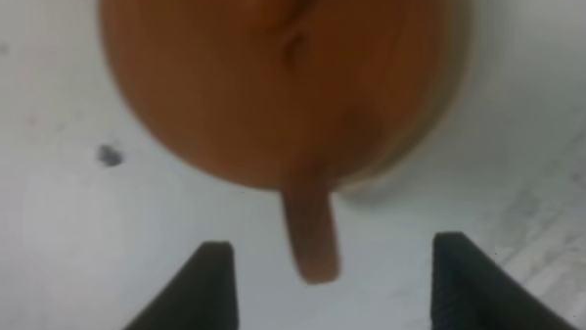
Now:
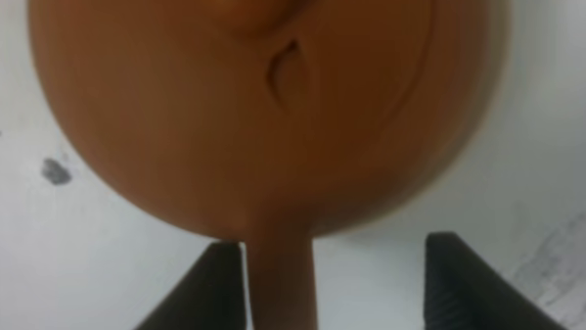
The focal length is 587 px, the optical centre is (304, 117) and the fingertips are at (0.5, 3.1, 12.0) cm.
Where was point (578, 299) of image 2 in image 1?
[559, 232]
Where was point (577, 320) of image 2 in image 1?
[561, 250]
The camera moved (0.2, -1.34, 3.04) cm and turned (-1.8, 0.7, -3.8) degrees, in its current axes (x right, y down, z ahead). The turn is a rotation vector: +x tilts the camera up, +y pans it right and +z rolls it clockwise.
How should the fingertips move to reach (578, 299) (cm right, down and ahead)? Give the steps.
Match in image 1: (559, 232)
Lens distortion: small
Without the rotation = (559, 232) rotated by (1.8, -0.7, 3.8) degrees = (542, 229)
Disparity in y = 229 − 299 = -70 px
Pixels from centre = 229 − 117 = 112 px
Depth = (focal length × move down − pixels from centre × move ahead) / disparity = (587 × (-1.34) − 112 × 3.04) / (-70) = (-786.58 − 340.48) / (-70) = -1127.06 / (-70) = 16.1 cm
Right of the camera = (x − centre x) × depth / focal length = (578 − 304) × 16.1 / 587 = 7.5 cm
Down from the camera = (y − centre y) × depth / focal length = (299 − 117) × 16.1 / 587 = 5.0 cm
From the fingertips = (right, down, depth) − fingertips = (7.5, 5.0, 16.1) − (0.5, 3.1, 12.0) = (7.0, 1.9, 4.1) cm
If I closed now, would that point be between the fingertips? no
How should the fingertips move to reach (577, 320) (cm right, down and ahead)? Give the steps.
Match in image 1: (561, 250)
Lens distortion: small
Without the rotation = (561, 250) rotated by (1.8, -0.7, 3.8) degrees = (542, 246)
Disparity in y = 246 − 320 = -74 px
Pixels from centre = 246 − 117 = 129 px
Depth = (focal length × move down − pixels from centre × move ahead) / disparity = (587 × (-1.34) − 129 × 3.04) / (-74) = (-786.58 − 392.16) / (-74) = -1178.74 / (-74) = 15.9 cm
Right of the camera = (x − centre x) × depth / focal length = (577 − 304) × 15.9 / 587 = 7.4 cm
Down from the camera = (y − centre y) × depth / focal length = (320 − 117) × 15.9 / 587 = 5.5 cm
From the fingertips = (right, down, depth) − fingertips = (7.4, 5.5, 15.9) − (0.5, 3.1, 12.0) = (6.9, 2.4, 3.9) cm
If I closed now, would that point be between the fingertips? no
